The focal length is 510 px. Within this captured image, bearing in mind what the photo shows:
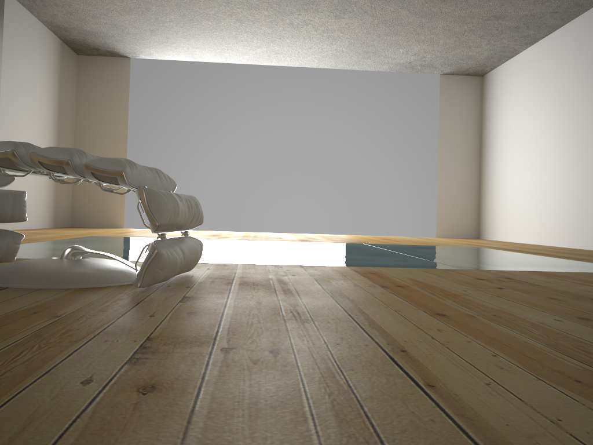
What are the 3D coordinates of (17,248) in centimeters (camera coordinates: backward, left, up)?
(-203, 110, -17)

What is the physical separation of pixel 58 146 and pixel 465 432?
7076 millimetres

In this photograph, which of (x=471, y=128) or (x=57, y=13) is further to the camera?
(x=471, y=128)

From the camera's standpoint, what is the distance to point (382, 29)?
596cm

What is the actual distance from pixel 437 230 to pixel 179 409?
7414 millimetres

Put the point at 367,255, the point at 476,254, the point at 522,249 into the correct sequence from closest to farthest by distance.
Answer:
the point at 367,255 → the point at 476,254 → the point at 522,249

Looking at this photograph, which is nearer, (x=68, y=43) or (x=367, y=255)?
(x=367, y=255)

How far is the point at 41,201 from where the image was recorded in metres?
6.26

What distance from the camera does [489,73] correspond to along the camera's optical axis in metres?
7.54

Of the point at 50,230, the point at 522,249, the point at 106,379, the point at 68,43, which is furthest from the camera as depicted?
the point at 68,43

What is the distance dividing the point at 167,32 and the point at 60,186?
250 centimetres

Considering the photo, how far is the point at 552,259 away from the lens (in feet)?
11.3

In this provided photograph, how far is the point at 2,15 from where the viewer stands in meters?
5.21

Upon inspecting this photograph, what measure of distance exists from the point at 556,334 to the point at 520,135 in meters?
6.06

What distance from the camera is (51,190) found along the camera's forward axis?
6566 millimetres

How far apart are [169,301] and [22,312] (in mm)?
341

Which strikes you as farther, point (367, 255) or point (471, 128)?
point (471, 128)

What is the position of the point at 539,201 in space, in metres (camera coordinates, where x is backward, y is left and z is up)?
(-6.07, -2.87, 0.07)

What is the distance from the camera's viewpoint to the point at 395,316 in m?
1.22

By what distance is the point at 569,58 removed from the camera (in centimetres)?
557

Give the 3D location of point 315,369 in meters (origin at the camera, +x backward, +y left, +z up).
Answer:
(-0.77, -0.03, -0.24)

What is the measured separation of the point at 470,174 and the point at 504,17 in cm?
271

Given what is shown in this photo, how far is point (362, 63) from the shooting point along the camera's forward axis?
7.29 meters
